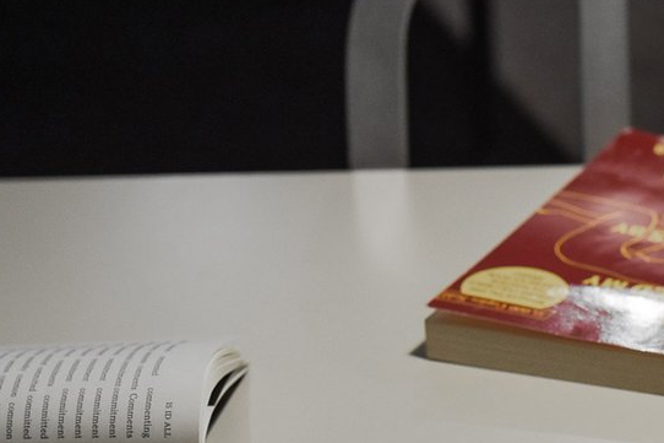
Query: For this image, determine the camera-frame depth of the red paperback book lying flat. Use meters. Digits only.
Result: 1.167
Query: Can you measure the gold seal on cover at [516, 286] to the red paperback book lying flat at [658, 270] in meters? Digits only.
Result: 0.060
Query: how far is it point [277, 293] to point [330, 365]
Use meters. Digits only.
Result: 0.073
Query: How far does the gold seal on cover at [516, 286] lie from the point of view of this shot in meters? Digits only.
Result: 1.157
